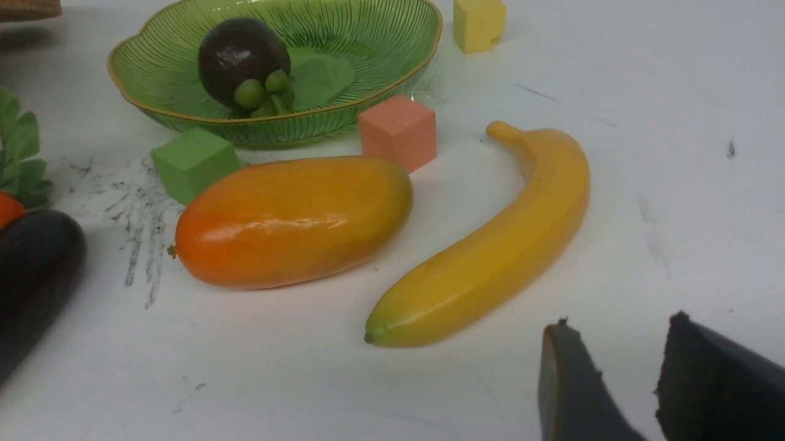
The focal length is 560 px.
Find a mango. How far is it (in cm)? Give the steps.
Location: (294, 220)
Edges: (175, 240), (412, 202)
Span in pixels = √((412 - 175)² + (240 - 202)²) = 240 px
True span ≈ 11.6 cm
Distance = focal length × true span / span in pixels = 560 × 11.6 / 240 = 27.1 cm
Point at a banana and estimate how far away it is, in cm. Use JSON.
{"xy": [497, 245], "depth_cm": 26.3}
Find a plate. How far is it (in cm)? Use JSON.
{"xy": [379, 37], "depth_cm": 47.7}
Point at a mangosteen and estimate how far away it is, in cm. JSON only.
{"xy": [241, 56], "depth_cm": 36.9}
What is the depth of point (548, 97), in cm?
41.5
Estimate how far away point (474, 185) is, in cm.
34.5
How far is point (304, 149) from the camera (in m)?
0.383
